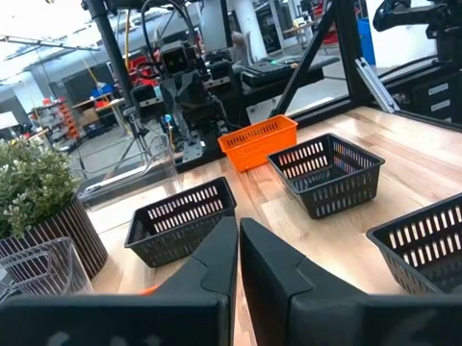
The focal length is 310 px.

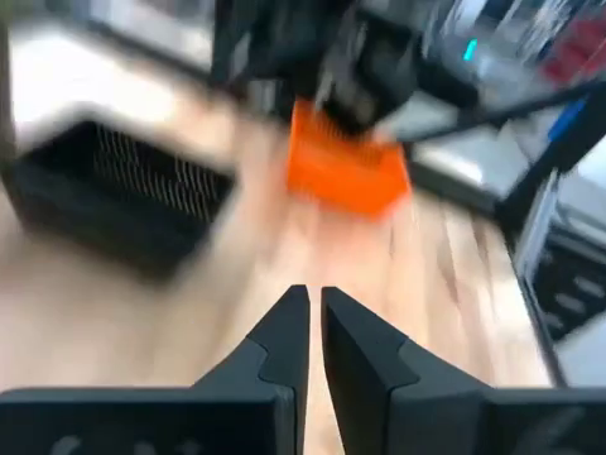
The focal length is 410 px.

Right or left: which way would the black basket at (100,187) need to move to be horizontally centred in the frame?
right
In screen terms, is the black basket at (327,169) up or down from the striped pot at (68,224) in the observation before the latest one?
up
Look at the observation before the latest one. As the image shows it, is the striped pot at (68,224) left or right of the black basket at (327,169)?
left
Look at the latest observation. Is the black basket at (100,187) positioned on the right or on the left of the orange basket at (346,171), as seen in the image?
left
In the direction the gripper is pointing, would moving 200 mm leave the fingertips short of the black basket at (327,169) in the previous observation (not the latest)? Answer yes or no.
yes
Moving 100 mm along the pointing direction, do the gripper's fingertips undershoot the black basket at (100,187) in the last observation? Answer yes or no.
yes
